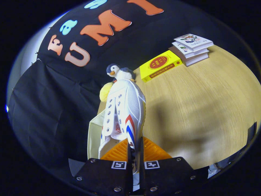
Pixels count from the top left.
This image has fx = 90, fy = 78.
Point (150, 149) lies at roughly 0.09 m from the camera.
The range from the camera to the penguin plush @ (119, 72) is 0.59 m.
Point (100, 97) appears at a camera distance of 0.67 m.
Depth-wise, of point (138, 72) and point (99, 142), the nearer is point (99, 142).
Point (152, 68) is at a depth of 0.50 m.
Point (145, 116) is more remote from the camera than point (186, 146) by 0.19 m.
